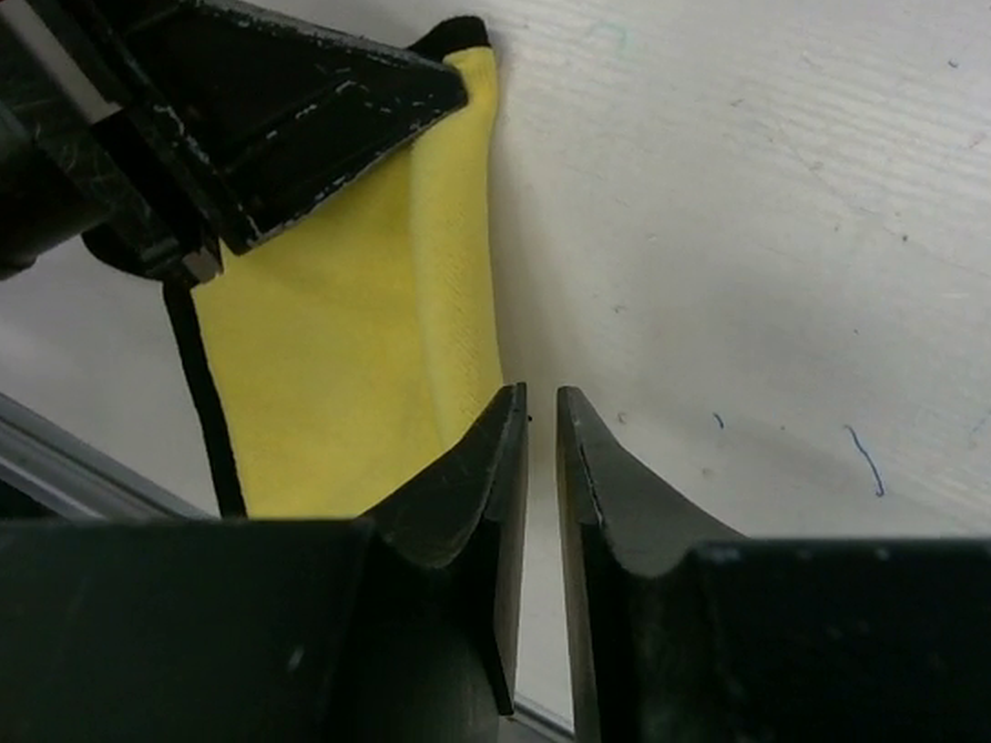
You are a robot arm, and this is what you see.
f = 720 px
Q1. Would lifting the black edging @ (201, 386) straight up in the picture leave it on the right side of the image?
A1. no

Q2. Should someone push the black edging @ (201, 386) leftward, as the camera sees it, to bring it within the gripper's reach?
A2. no

